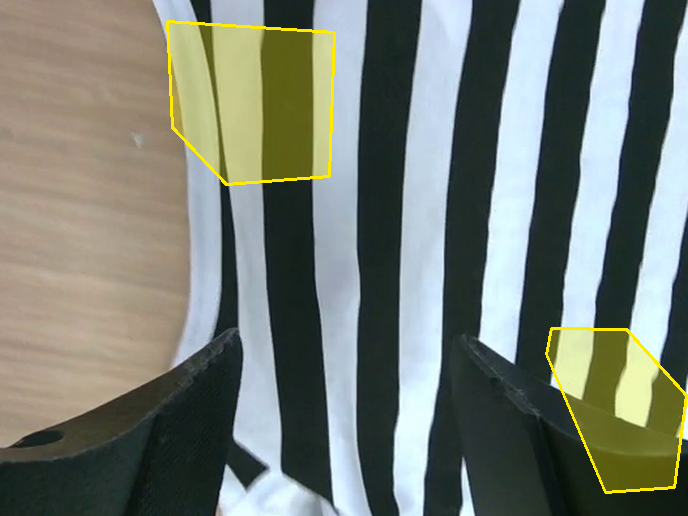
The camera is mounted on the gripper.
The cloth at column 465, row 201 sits 212 millimetres from the camera.
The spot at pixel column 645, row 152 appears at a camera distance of 216 millimetres.
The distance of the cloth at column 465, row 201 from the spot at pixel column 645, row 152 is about 83 millimetres.
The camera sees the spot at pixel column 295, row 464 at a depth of 225 millimetres.
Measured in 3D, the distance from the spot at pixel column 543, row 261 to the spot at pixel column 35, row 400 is 221 millimetres.
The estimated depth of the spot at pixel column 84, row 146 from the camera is 194 millimetres.
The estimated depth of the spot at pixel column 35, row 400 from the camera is 209 millimetres.
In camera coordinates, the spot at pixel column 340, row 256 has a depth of 212 millimetres.
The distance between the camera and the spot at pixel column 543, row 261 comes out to 221 millimetres.
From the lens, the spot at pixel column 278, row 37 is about 194 millimetres away.
